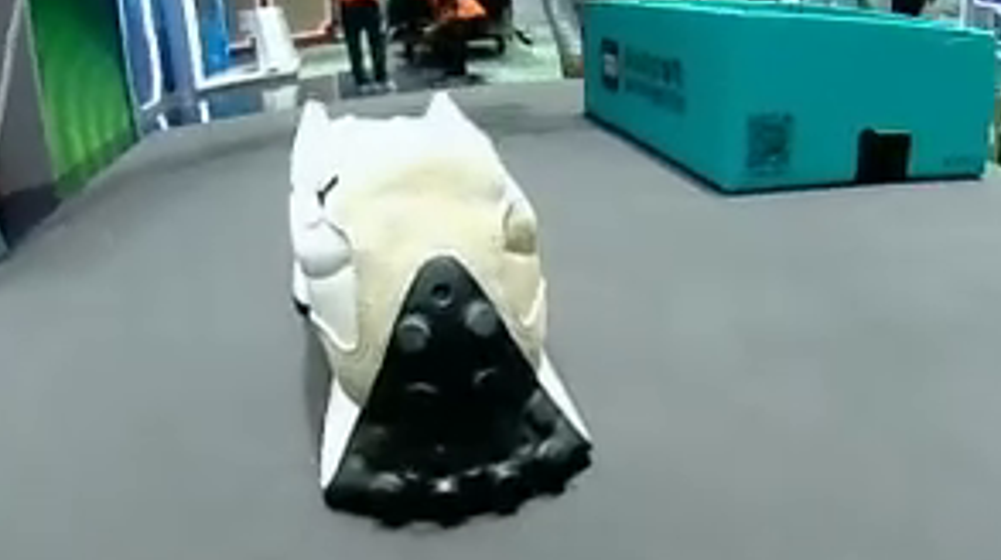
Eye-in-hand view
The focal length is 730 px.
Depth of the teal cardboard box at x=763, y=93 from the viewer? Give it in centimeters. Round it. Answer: 49
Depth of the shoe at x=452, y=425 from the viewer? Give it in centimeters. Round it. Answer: 21
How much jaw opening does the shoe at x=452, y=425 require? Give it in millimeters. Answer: 77
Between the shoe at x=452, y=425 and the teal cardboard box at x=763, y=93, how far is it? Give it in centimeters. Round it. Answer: 40
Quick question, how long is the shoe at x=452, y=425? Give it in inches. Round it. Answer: 5
